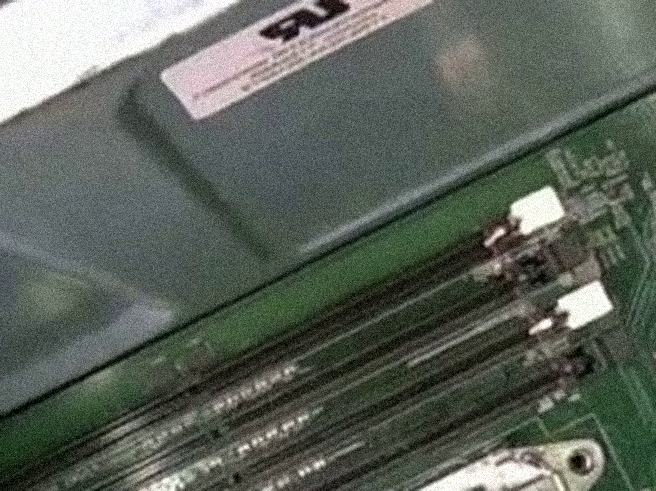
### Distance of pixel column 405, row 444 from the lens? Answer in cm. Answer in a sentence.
The camera is separated from pixel column 405, row 444 by 20.1 cm.

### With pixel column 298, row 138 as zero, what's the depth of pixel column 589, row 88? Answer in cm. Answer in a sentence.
With pixel column 298, row 138 set to zero depth, pixel column 589, row 88 sits at 6.0 cm.

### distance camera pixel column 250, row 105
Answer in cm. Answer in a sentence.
The picture puts pixel column 250, row 105 at a depth of 11.7 cm.

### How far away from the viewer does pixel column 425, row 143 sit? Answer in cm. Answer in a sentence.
The distance from the camera to pixel column 425, row 143 is 17.3 cm.

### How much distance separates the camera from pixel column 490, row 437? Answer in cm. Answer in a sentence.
Looking through the camera, pixel column 490, row 437 is about 20.3 cm away.

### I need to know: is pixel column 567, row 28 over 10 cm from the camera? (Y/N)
Y

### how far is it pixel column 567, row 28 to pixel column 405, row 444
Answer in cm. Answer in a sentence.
The distance from pixel column 567, row 28 to pixel column 405, row 444 is 9.1 cm.

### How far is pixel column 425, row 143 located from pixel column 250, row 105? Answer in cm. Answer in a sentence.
From pixel column 425, row 143 to pixel column 250, row 105 it is 6.2 cm.

